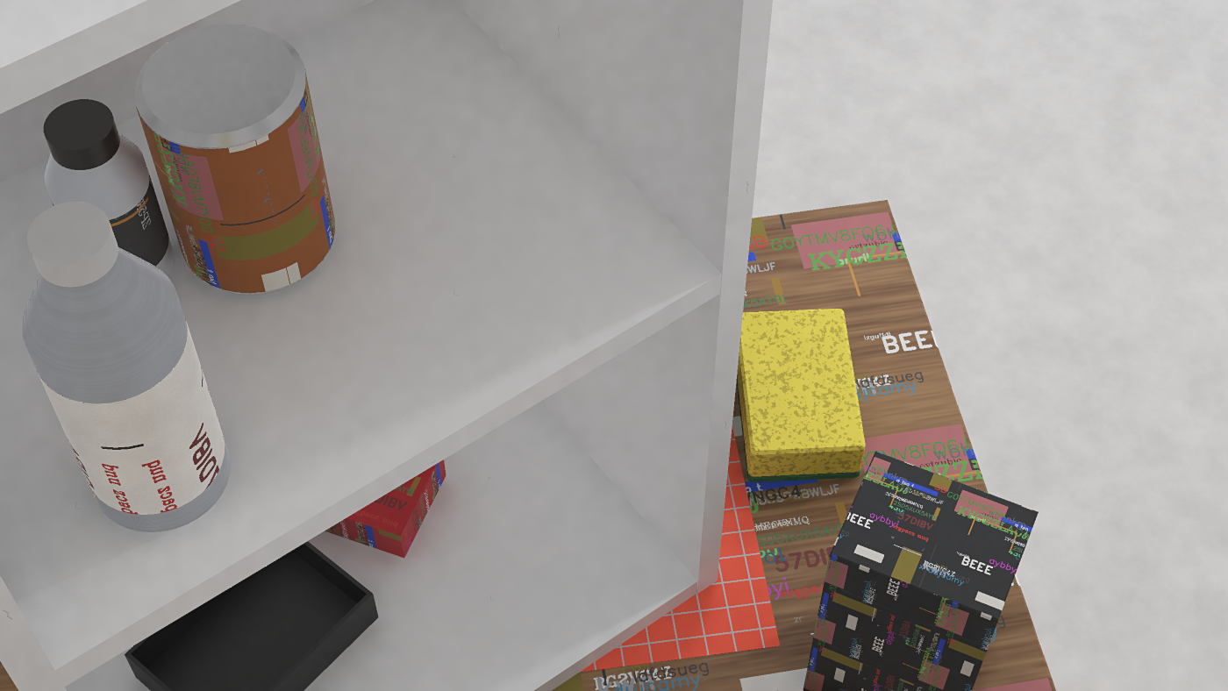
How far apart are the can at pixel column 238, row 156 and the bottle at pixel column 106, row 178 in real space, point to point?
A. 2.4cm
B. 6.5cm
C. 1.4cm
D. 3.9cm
B.
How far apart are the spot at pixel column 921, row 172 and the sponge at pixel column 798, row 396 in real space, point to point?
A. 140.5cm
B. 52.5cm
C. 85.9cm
A.
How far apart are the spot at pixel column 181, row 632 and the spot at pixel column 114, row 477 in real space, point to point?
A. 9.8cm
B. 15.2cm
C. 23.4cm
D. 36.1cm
D.
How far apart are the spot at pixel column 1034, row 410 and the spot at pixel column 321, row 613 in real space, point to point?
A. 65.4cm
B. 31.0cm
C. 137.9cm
C.
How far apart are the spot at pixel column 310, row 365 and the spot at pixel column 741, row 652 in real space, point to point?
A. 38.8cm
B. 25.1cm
A.
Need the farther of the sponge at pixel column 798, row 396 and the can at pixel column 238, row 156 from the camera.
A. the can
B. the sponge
B.
